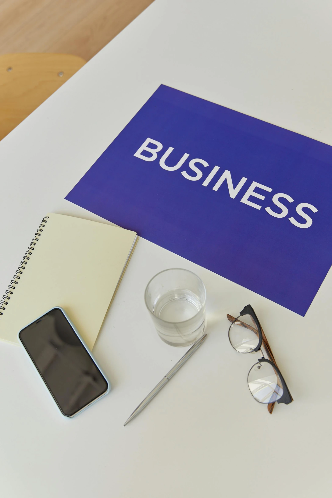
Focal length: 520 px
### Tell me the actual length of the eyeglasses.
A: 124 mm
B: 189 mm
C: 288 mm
A

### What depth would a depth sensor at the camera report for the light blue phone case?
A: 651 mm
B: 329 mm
A

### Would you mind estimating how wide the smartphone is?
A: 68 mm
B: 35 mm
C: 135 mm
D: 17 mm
A

